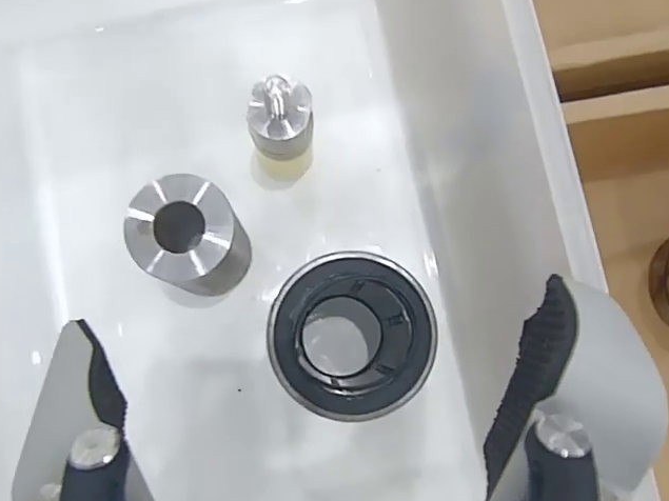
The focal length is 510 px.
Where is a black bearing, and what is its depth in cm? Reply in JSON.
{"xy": [356, 400], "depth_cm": 14.9}
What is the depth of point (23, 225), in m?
0.22
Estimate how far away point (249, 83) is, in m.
0.23
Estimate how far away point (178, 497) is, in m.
0.21
